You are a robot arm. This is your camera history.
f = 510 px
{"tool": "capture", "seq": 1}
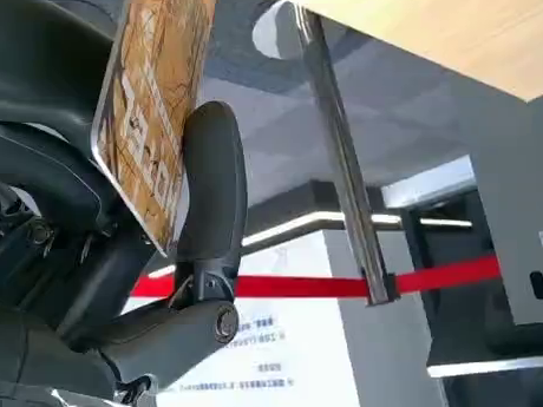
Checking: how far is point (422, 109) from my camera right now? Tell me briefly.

8.5 feet or so.

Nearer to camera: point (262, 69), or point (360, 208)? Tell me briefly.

Point (360, 208), it seems.

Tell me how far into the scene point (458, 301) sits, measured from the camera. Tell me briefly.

3.9 feet.

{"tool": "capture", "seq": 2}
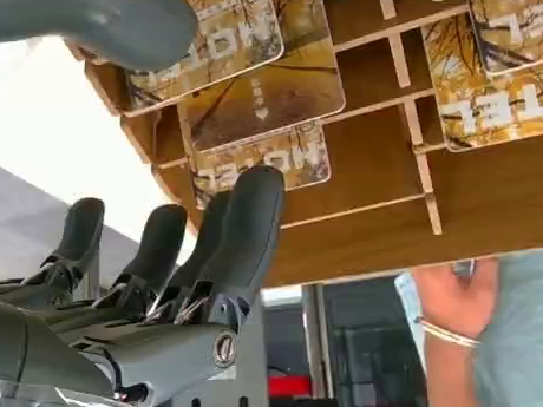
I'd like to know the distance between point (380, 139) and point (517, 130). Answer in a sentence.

They're about 0.2 feet apart.

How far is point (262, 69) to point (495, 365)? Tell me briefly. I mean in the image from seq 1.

Roughly 4.2 feet.

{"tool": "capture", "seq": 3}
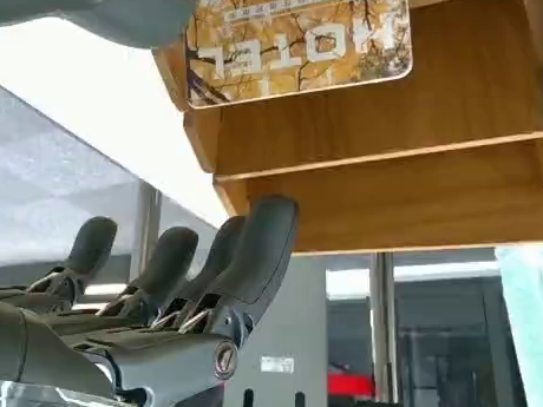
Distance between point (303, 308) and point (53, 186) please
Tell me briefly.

Somewhere around 5.4 feet.

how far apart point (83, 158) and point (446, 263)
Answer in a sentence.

I'd say 7.6 feet.

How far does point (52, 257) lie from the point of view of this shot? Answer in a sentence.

It's roughly 11.1 feet from the lens.

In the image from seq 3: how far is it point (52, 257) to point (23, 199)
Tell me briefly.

Roughly 3.5 feet.

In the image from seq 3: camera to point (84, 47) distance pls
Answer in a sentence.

Its depth is about 1.0 feet.

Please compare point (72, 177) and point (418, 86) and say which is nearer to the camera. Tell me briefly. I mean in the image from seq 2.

Should be point (418, 86).

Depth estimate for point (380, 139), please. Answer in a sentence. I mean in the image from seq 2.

It's roughly 0.8 feet from the lens.

